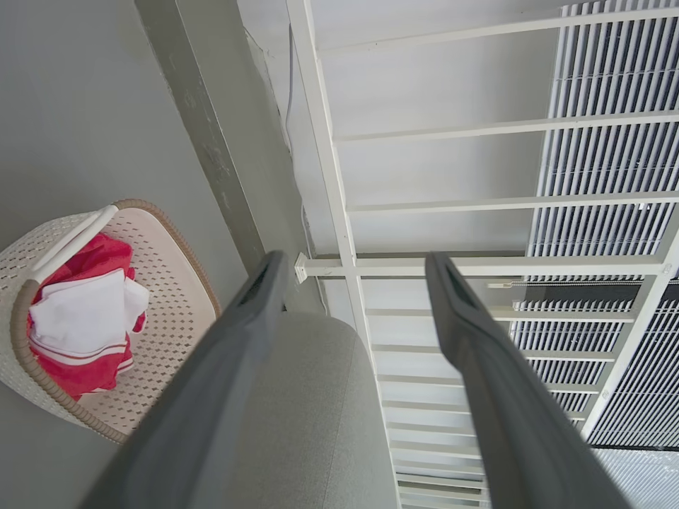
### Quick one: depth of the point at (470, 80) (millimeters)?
885 millimeters.

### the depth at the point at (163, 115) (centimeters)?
63.0 centimeters.

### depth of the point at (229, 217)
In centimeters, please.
81.6 centimeters.

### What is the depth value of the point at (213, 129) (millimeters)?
687 millimeters.

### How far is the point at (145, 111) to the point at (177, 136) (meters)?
0.083 meters.

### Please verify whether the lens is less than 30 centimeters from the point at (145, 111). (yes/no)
No.

